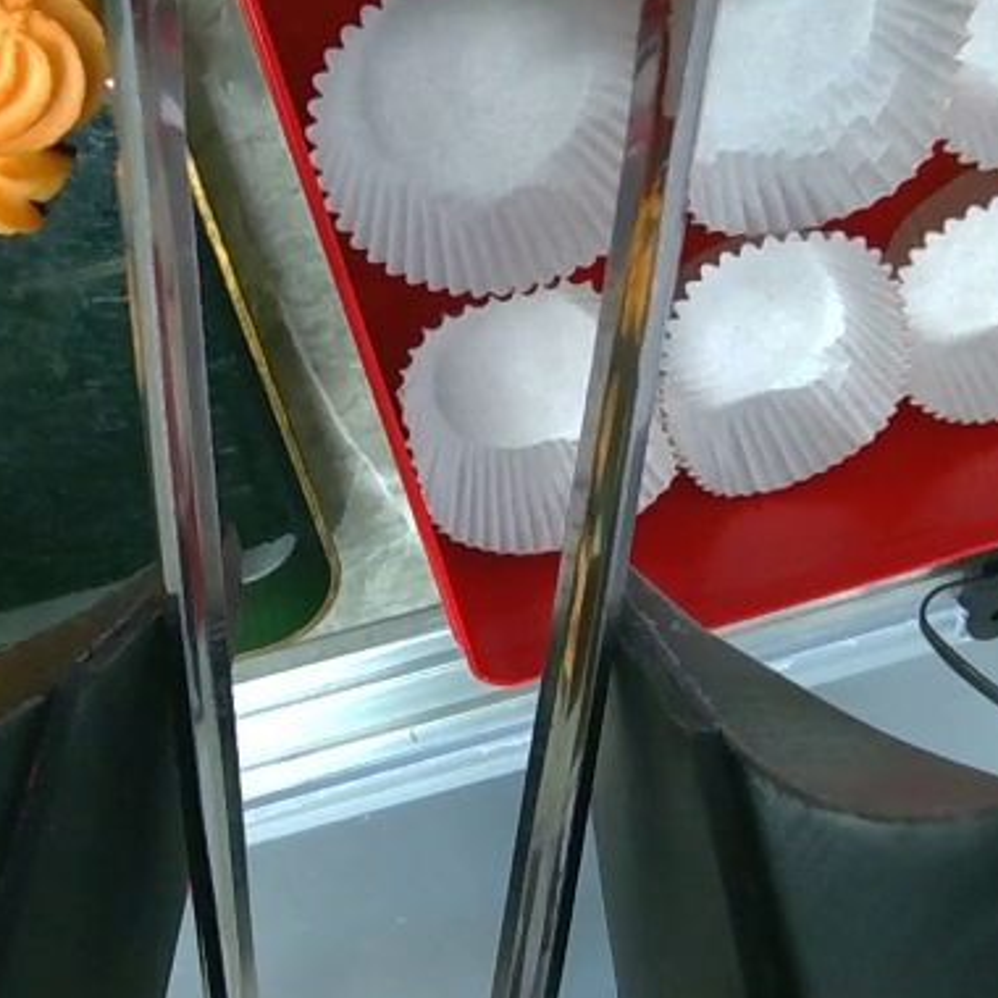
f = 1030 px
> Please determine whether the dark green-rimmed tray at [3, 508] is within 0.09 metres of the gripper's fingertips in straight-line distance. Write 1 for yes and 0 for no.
0
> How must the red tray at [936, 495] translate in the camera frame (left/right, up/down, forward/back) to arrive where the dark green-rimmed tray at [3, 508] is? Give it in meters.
0.247 metres left / 0.003 metres down / 0.002 metres back
